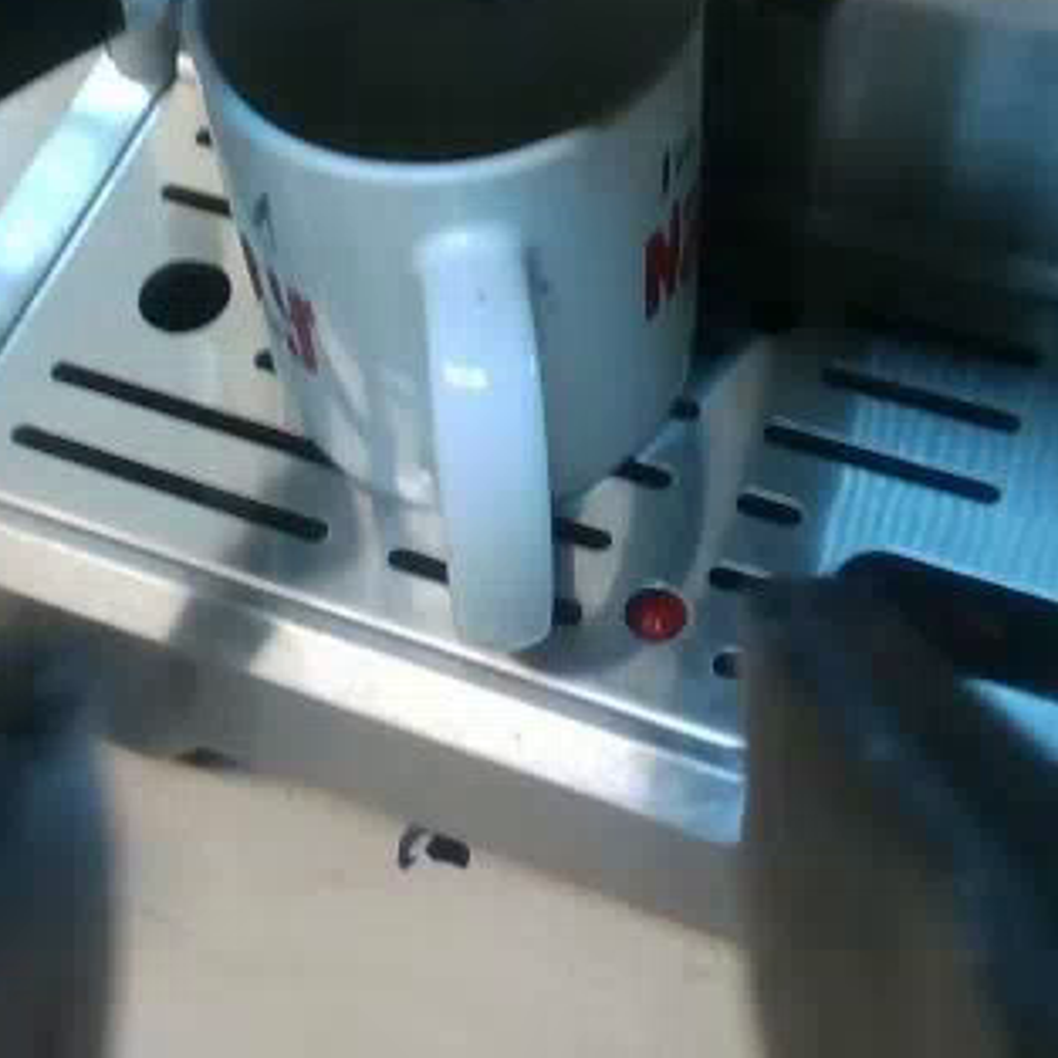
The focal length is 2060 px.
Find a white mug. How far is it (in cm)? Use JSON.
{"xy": [444, 231], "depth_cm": 30.5}
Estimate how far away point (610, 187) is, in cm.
31.1
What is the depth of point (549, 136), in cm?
30.5
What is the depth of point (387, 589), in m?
0.36
